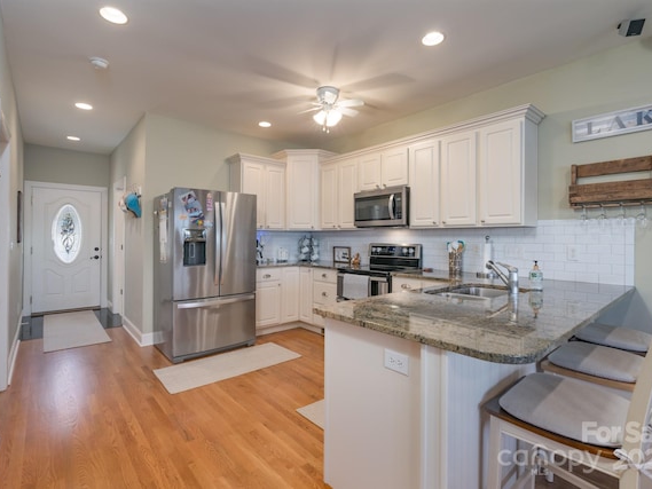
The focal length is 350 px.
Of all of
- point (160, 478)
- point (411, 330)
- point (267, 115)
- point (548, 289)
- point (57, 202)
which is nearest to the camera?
point (411, 330)

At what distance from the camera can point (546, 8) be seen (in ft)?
7.36

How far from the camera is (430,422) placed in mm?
1273

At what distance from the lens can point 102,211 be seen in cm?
630

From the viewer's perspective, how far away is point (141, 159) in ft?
14.0

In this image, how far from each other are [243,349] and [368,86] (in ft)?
10.1

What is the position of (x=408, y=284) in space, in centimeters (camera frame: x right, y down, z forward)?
(82, 40, 347)

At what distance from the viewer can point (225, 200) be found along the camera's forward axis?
3891 mm

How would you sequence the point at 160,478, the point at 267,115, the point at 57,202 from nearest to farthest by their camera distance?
the point at 160,478
the point at 267,115
the point at 57,202

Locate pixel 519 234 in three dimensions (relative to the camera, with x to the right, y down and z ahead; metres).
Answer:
(1.81, -0.10, 3.24)

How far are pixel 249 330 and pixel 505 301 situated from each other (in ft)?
9.63

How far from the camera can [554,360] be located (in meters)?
1.77

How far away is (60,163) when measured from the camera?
19.5ft

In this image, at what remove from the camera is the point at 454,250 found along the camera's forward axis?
3.62m

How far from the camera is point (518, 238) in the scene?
3.25 meters

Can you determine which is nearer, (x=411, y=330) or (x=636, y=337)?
(x=411, y=330)

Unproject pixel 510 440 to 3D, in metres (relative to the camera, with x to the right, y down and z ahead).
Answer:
(0.85, 0.90, 1.60)

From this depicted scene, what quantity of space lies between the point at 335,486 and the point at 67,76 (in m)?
3.96

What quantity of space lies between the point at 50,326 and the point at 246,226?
11.1 feet

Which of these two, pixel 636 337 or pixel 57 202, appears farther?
pixel 57 202

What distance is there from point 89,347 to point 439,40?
4.71m

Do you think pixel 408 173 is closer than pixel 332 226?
Yes

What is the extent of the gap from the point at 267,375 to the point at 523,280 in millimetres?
2440
